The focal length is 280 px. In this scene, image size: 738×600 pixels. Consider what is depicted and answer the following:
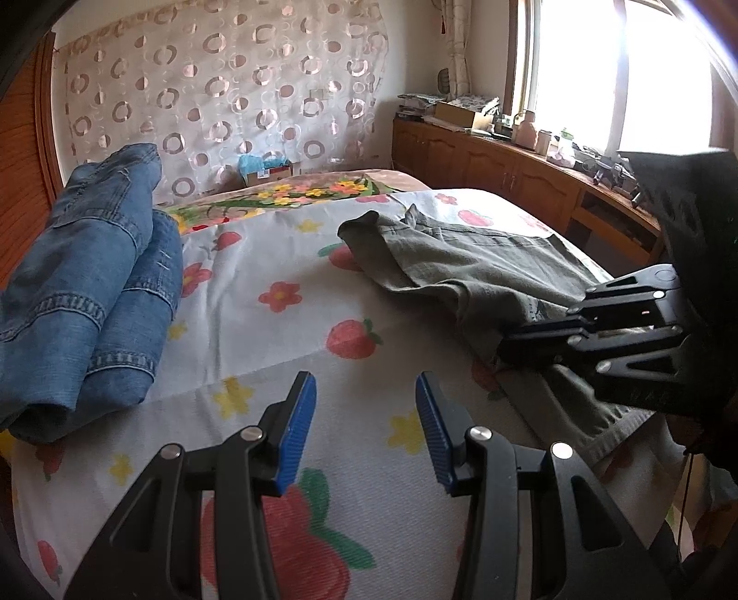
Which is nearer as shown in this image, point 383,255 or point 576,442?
point 576,442

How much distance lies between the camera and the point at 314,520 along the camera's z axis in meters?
0.100

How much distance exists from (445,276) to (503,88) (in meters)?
1.997

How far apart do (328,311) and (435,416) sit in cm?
12.8

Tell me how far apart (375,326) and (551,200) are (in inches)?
51.98

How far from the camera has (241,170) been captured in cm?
154.7

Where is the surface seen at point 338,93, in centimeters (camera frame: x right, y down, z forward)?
(-19.2, -144.9, 151.4)

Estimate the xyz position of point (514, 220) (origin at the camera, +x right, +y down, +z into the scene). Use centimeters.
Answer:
(20.6, -12.0, 34.5)

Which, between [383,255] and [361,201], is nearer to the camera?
[383,255]

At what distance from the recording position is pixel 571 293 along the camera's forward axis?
22.6cm

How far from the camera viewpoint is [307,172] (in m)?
1.810

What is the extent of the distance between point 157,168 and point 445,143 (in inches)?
68.49

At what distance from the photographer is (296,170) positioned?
1764 mm

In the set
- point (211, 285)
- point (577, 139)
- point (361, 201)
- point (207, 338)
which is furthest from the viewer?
point (577, 139)

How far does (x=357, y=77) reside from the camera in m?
1.471

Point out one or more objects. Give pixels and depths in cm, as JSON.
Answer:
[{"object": "wooden cabinet", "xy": [507, 166], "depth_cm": 120.9}, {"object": "small box", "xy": [268, 171], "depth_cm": 155.0}]

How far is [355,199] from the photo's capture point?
35.2 cm

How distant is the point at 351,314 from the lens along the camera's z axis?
200 mm
